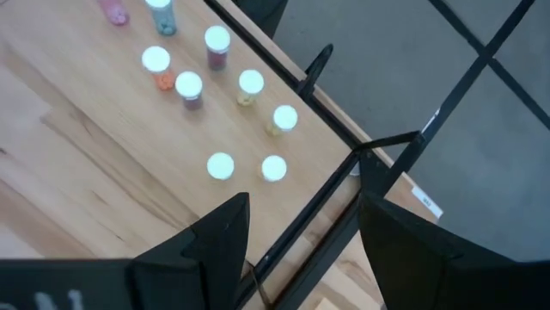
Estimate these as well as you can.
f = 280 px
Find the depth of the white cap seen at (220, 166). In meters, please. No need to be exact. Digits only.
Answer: 0.28
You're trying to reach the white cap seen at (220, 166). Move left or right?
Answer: left
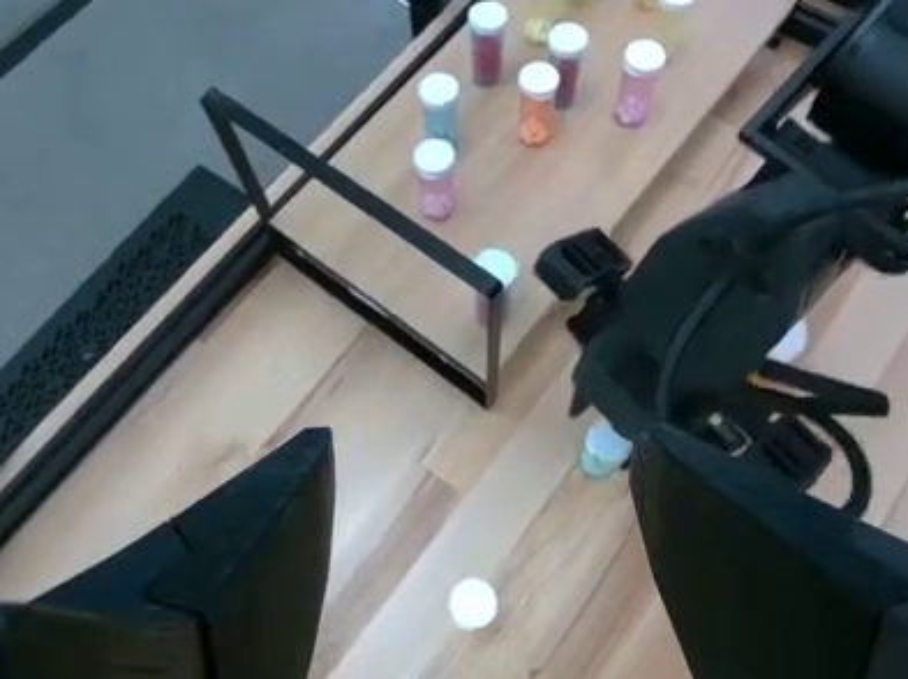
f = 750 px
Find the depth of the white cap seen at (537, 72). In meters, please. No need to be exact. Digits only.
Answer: 0.49
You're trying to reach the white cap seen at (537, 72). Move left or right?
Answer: right
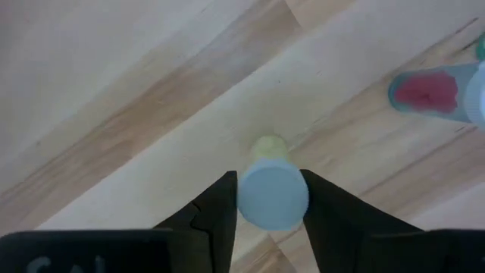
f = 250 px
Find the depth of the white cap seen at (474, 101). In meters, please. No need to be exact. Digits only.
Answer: 0.08
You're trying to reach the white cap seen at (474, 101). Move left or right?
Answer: right
